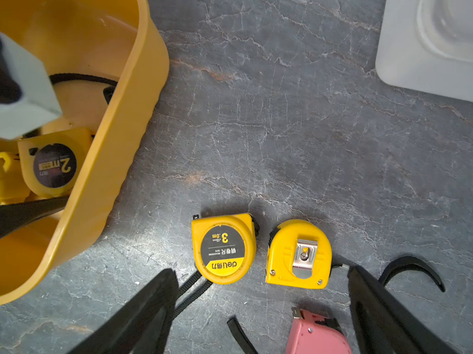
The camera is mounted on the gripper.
Operator: Tell me the sideways distance I'd have to cover to line up with the pink tape measure at 316,334. Use a full sentence.
Robot: The lateral move that lines the hand up with the pink tape measure at 316,334 is 50 mm to the right.
Operator: How far forward along the tool axis does the clip-up tape measure at 298,254 sit relative to the gripper's fingertips? Use a full sentence.
Robot: Moving straight along its axis, the tool tip reaches the level of the clip-up tape measure at 298,254 after 66 mm.
Operator: Could you tell me how far to the left or right the clip-up tape measure at 298,254 is from the fingers? Use a full sentence.
Robot: The left/right displacement of the clip-up tape measure at 298,254 relative to the tool tip is 33 mm to the right.
Operator: What advance is still needed to bring the fingertips level with the pink tape measure at 316,334? Use a full sentence.
Robot: In the pointing direction, the distance still to close between the jaws and the pink tape measure at 316,334 is 39 mm.
Operator: Determine, in the wrist camera frame, whether the TCP must shift up or down to point straight at the pink tape measure at 316,334. Use a full sentence.
Robot: To be aimed dead at the pink tape measure at 316,334, I should move in my camera view down.
